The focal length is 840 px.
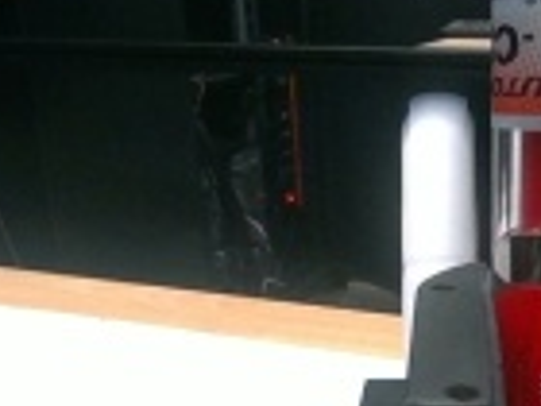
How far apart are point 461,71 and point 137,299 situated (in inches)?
27.03

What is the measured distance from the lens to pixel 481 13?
1.704 m

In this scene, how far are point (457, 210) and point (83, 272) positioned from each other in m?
1.435

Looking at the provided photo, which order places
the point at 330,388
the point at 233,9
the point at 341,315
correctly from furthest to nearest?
1. the point at 233,9
2. the point at 341,315
3. the point at 330,388

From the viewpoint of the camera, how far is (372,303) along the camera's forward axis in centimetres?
220.3

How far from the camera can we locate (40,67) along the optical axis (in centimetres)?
145.8

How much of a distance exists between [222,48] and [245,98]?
86.6 centimetres

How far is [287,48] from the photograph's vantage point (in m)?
1.183

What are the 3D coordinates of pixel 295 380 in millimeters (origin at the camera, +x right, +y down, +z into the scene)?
(11, 78, 368)

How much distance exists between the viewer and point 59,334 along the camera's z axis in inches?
17.42

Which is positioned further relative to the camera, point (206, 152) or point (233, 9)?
point (233, 9)

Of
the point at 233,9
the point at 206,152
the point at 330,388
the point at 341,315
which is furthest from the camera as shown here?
the point at 233,9

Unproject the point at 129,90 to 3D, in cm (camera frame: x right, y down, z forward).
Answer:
(-23.0, -18.8, 154.9)

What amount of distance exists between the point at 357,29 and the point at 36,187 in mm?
876

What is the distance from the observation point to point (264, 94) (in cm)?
213.6

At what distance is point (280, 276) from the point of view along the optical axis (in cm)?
208.4

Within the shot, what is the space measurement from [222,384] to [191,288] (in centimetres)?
129.7

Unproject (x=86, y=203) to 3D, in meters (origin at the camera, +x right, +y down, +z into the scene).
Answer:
(-0.300, 0.004, 1.529)

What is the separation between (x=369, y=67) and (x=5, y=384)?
838mm

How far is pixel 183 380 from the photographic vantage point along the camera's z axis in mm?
378

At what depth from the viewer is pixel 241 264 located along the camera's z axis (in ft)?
6.500

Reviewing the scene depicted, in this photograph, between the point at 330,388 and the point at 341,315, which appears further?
the point at 341,315
